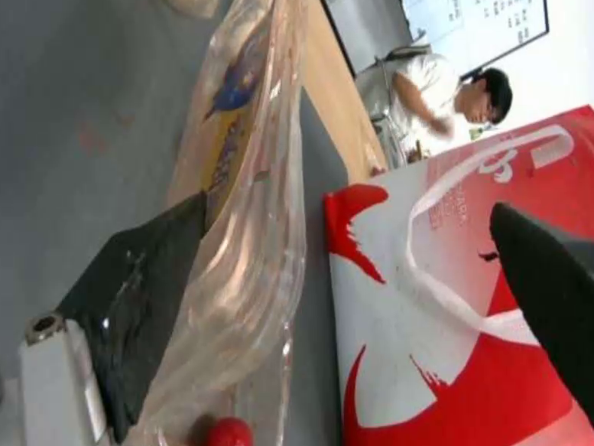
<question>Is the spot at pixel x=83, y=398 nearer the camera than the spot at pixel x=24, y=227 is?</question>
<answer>yes</answer>
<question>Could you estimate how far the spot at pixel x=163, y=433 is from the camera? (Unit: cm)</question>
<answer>16.9 centimeters</answer>
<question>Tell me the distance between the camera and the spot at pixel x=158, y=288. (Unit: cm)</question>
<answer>9.5 centimeters</answer>
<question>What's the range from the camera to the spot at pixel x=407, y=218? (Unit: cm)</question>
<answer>35.3 centimeters</answer>
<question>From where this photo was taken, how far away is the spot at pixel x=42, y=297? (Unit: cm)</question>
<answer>15.5 centimeters</answer>
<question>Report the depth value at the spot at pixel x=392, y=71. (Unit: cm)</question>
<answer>227.8 centimeters</answer>
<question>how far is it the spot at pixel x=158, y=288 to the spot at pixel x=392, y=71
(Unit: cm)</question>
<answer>238.4 centimeters</answer>
